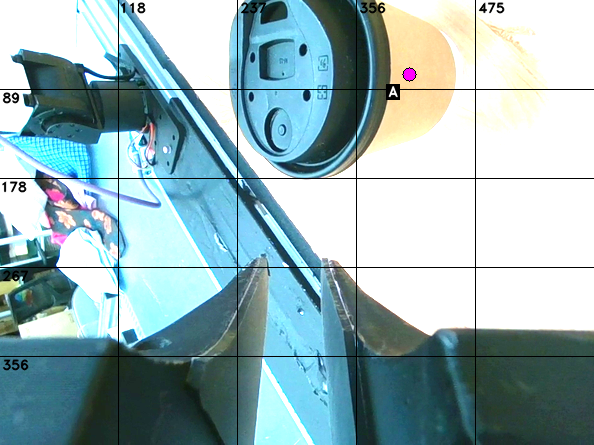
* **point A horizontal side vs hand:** Right
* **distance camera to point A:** 16.6 cm
